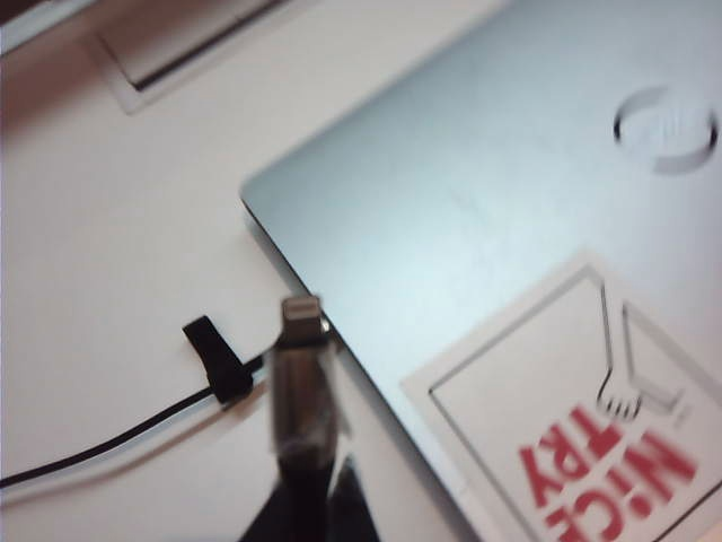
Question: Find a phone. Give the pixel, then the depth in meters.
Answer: The camera can't see the phone from here.

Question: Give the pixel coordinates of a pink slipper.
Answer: I don't see the pink slipper anywhere in the frame.

Question: hey which is further back, the surface at (452, 430) or the surface at (395, 148)
Answer in a sentence.
Answer: Of the surface at (452, 430) and the surface at (395, 148), the camera is farther from the surface at (395, 148).

Question: How far does the camera sit from the little black strap? Report lengths in meters. Answer in a sentence.
Answer: From where the picture was taken, the little black strap is about 0.226m away.

